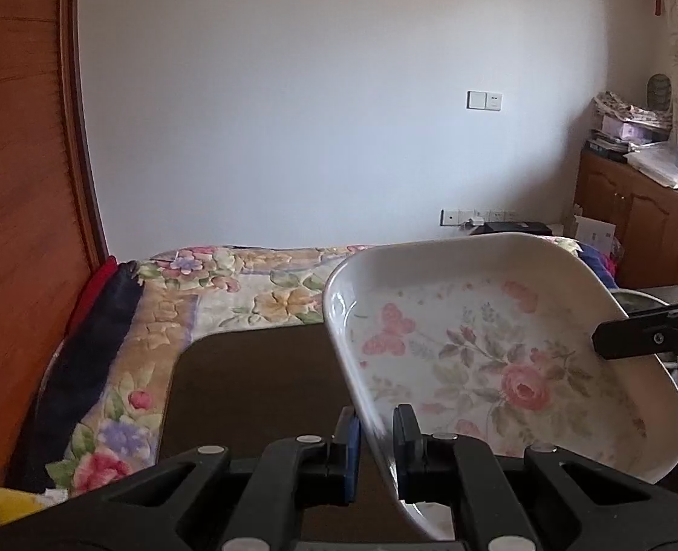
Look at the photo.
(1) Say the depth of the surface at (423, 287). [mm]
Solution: Roughly 206 millimetres.
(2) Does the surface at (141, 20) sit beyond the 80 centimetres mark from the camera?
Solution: Yes.
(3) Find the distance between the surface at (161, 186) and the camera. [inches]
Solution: Roughly 76.8 inches.
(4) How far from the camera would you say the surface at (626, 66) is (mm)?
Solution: Roughly 1768 millimetres.
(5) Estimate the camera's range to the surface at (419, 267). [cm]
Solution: Roughly 20.5 centimetres.
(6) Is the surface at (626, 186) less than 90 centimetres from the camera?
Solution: No.
